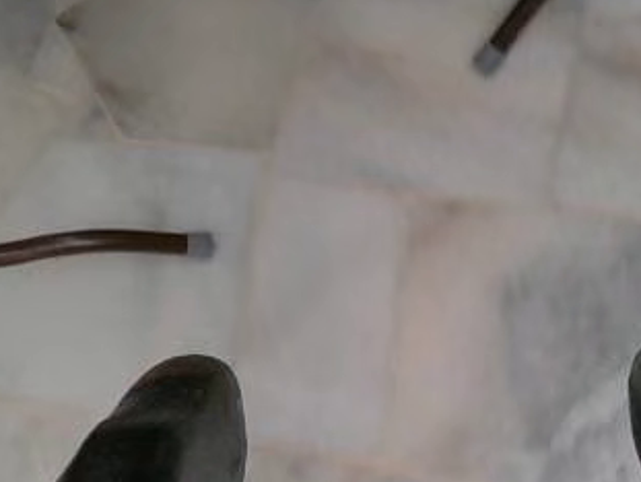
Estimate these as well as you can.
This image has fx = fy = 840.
Q: distance from the surface at column 588, row 415 to the surface at column 339, row 66?
A: 43.3 centimeters.
Q: distance from the surface at column 60, row 312 to the surface at column 69, row 27?
A: 34.9 centimeters.
Q: distance from the surface at column 165, row 56 to the surface at column 530, row 38?
A: 39.1 centimeters.
Q: Please report the distance between the lens and the surface at column 69, row 27.
A: 99.0 centimeters.
Q: i need the depth for the surface at column 588, row 415
A: 67.2 centimeters.
